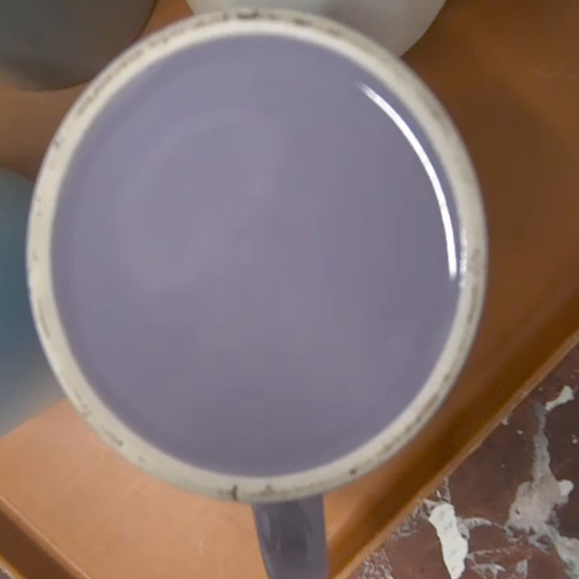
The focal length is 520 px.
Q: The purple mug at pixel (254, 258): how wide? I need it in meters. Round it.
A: 0.07m
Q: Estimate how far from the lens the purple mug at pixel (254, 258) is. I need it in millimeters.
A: 84mm
